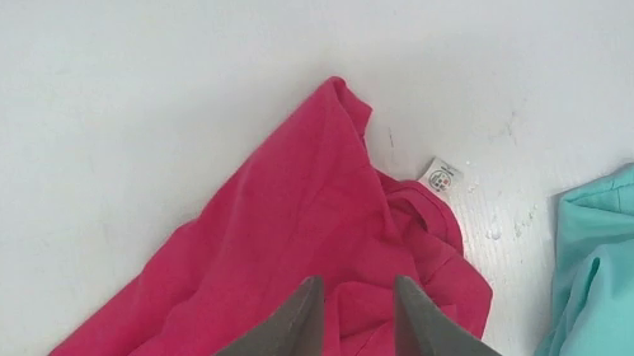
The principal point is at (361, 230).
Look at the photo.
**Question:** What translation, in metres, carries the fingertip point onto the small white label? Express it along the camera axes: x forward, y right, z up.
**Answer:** 0.212, 0.059, 0.055

